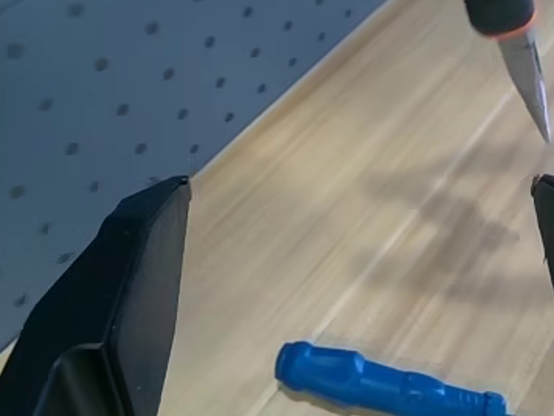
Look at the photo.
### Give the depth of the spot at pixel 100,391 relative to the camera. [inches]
3.4 in

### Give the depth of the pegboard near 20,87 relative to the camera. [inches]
7.9 in

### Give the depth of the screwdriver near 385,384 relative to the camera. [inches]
8.9 in

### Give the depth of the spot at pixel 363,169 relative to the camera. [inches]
11.7 in

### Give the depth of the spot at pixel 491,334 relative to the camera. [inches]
9.8 in

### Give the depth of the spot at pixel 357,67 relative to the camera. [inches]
13.2 in

